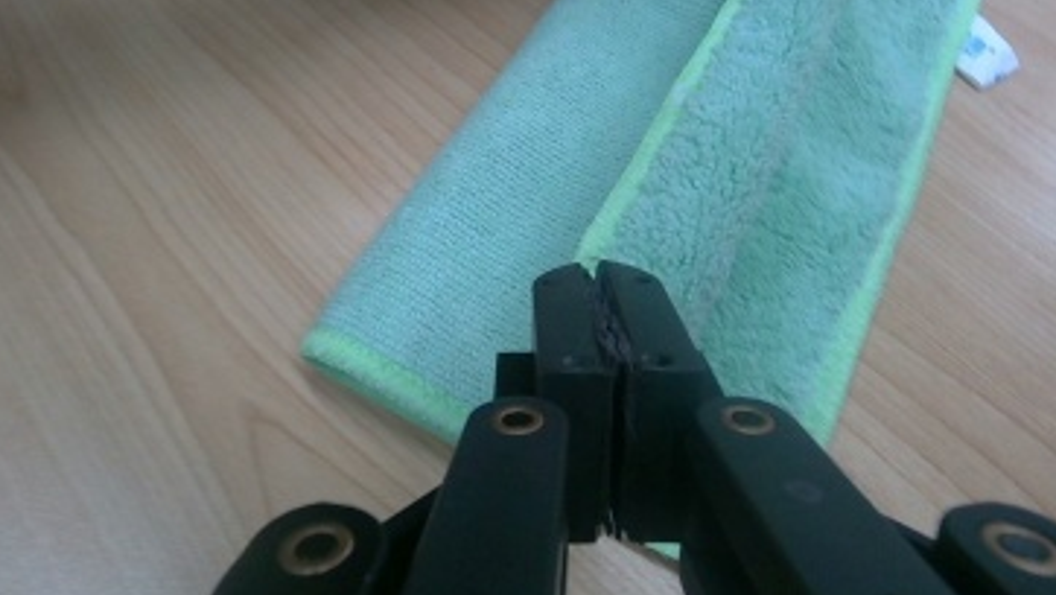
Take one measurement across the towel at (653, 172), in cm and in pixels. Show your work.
True size: about 12.8 cm
Opposite edges: (474, 109), (892, 256)
Size in pixels = sqrt((892 - 474)^2 + (256 - 109)^2) = 443 px
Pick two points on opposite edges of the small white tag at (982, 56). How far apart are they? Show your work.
True size: about 1.7 cm
Opposite edges: (968, 42), (1003, 77)
Size in pixels = sqrt((1003 - 968)^2 + (77 - 42)^2) = 49 px
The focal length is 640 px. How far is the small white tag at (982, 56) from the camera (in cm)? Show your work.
Distance = focal length * true size / size in pixels = 640 * 1.7 / 49 = 22.2 cm
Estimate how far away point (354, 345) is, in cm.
15.5
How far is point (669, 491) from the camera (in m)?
0.08
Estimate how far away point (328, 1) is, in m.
0.23
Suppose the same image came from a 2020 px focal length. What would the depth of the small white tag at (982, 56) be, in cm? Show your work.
Distance = focal length * true size / size in pixels = 2020 * 1.7 / 49 = 70.1 cm
